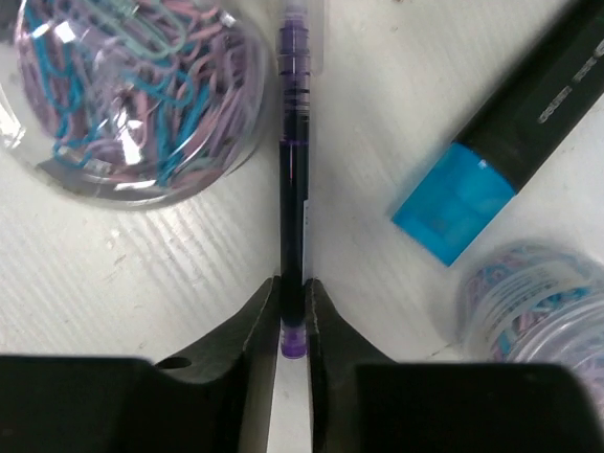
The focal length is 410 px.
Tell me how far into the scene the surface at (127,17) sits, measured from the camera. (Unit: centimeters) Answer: 8.5
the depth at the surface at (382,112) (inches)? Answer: 5.3
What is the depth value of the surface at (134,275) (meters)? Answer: 0.147
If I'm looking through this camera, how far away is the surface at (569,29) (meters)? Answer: 0.118
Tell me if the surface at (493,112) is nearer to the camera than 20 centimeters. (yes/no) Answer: Yes
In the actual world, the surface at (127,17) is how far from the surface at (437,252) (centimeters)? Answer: 10.4
